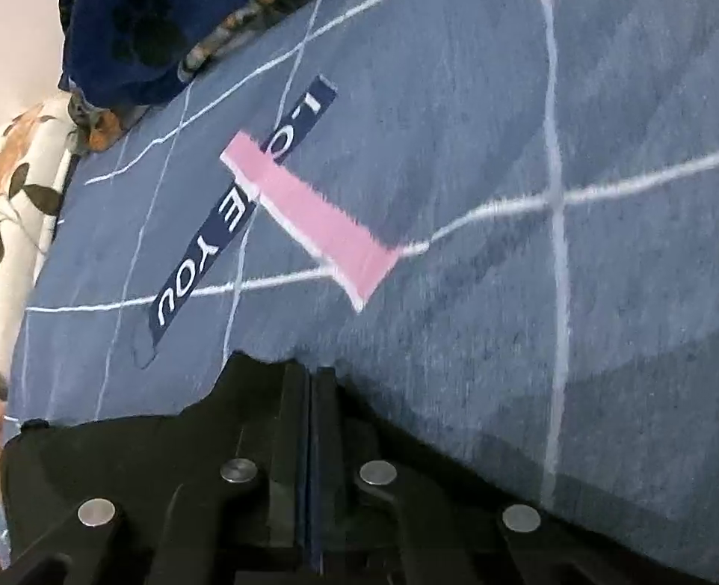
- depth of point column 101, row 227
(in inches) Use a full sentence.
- The depth of point column 101, row 227 is 12.8 inches.
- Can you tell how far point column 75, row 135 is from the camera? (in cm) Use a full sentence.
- The camera sees point column 75, row 135 at a depth of 45.5 centimeters.
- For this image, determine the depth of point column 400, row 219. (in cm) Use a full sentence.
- Seen from the camera, point column 400, row 219 lies at a depth of 12.5 centimeters.
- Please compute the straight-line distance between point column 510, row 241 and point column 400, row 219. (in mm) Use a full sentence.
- Point column 400, row 219 lies at a distance from point column 510, row 241 of about 34 millimeters.
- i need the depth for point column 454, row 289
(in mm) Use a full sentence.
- The distance from the camera to point column 454, row 289 is 108 millimeters.
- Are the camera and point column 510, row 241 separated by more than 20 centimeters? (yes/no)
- no
